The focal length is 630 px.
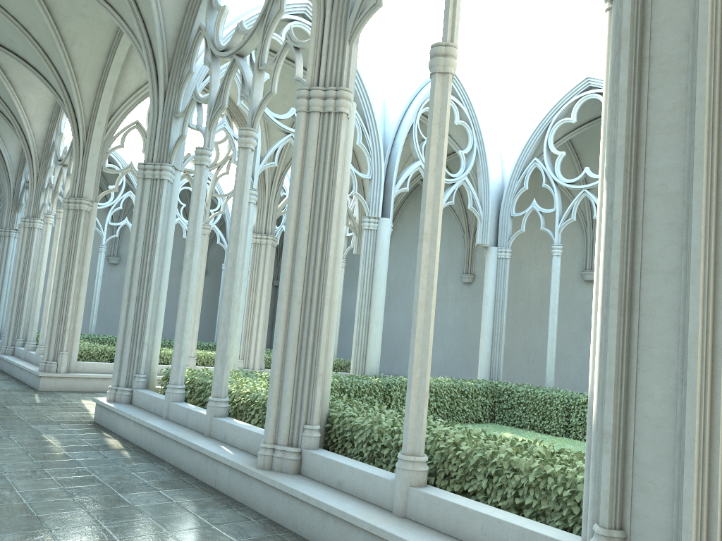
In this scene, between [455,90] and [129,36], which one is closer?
[129,36]

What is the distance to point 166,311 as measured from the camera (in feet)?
90.7

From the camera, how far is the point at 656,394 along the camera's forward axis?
10.3 ft

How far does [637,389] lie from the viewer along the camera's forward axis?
127 inches

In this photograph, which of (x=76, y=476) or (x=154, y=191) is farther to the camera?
(x=154, y=191)

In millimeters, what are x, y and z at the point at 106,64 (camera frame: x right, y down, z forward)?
(-5336, -4318, 13090)

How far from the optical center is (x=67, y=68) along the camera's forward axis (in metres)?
12.8

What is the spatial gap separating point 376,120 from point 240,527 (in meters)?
9.15

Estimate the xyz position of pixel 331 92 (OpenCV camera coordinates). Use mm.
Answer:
(-287, -1745, 6129)

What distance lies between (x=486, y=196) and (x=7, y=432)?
1077cm

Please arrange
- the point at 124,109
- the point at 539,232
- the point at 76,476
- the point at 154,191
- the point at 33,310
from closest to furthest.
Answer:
the point at 76,476
the point at 154,191
the point at 124,109
the point at 33,310
the point at 539,232

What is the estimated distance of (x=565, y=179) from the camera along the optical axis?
45.8ft

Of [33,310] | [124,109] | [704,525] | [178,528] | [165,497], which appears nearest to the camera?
[704,525]

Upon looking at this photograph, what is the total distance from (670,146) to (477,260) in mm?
18053

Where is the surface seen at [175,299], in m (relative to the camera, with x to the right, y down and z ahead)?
(-8.30, 1.28, 27.92)

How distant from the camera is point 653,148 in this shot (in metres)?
3.33

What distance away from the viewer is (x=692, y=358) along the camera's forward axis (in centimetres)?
296

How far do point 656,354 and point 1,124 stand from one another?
20686mm

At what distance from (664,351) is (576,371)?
15.5 metres

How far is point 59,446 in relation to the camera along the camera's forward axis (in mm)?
7681

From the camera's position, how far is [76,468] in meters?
6.68

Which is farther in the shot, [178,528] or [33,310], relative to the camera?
[33,310]

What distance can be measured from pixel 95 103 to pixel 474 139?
332 inches
